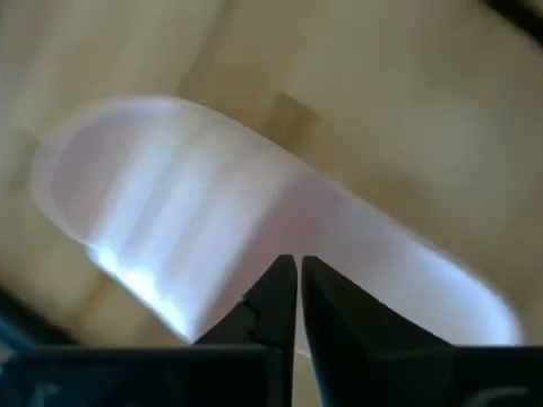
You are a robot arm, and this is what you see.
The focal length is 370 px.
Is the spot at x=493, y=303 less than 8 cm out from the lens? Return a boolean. false
